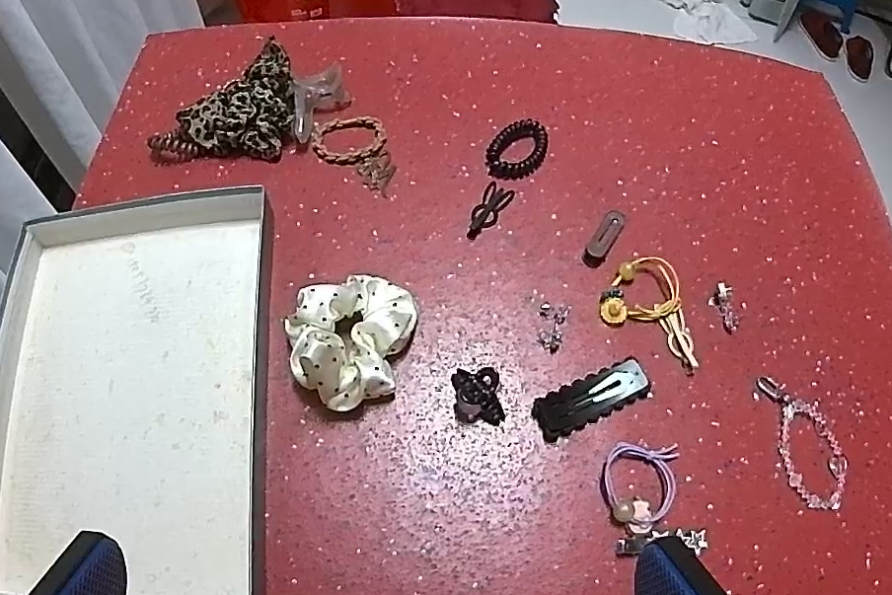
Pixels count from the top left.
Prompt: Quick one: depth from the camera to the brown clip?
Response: Approximately 0.432 meters.

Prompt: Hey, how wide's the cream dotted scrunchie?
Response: I'd estimate 0.073 meters.

